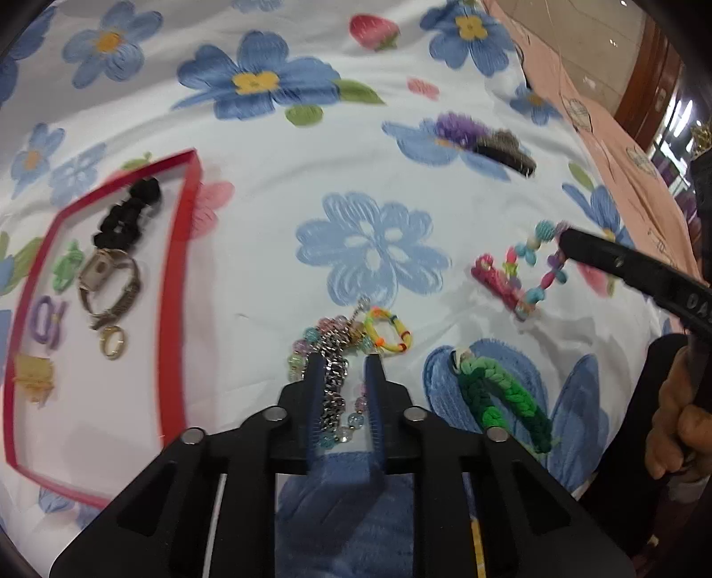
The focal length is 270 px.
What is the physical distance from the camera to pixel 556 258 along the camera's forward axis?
0.408 feet

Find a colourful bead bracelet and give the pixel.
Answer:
[541,271]

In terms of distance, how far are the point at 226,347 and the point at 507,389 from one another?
16.1cm

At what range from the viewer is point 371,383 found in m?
0.099

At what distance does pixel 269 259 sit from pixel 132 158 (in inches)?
10.40

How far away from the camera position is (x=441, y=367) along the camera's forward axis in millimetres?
139

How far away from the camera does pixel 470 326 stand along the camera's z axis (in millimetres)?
163

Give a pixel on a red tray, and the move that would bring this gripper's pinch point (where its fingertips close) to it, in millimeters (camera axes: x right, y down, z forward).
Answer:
[178,276], offset (-106, -45, 24)

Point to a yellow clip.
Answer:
(34, 378)

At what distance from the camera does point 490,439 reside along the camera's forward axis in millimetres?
60

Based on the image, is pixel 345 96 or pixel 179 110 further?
pixel 345 96

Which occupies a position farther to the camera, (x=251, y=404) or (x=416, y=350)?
(x=416, y=350)

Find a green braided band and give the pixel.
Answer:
(506, 397)

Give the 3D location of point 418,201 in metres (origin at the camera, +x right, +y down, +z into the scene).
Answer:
(0.066, -0.080, 0.225)

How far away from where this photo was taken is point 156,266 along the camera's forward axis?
0.171m

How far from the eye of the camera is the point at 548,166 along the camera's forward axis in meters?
0.366

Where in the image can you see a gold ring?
(112, 341)

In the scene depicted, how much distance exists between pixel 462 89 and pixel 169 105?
573mm

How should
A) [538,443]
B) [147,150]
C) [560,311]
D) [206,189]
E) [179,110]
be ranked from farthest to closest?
[179,110] → [147,150] → [206,189] → [560,311] → [538,443]

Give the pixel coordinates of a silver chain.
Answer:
(334,383)

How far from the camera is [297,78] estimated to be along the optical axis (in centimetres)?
35.1

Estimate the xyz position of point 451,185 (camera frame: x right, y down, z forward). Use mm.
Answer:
(106, -106, 241)

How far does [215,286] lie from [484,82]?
2.255ft
